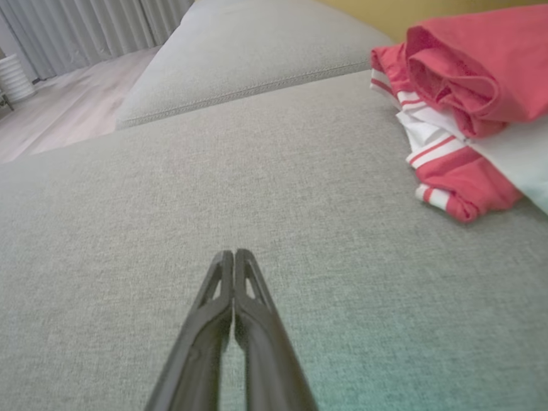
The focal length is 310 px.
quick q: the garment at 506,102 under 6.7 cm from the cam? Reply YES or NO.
NO
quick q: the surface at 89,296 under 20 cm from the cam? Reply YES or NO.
YES
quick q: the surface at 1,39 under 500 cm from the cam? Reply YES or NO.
YES
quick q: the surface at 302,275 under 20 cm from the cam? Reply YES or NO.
YES
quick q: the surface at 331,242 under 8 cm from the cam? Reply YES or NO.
NO
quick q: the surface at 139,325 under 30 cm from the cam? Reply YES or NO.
YES
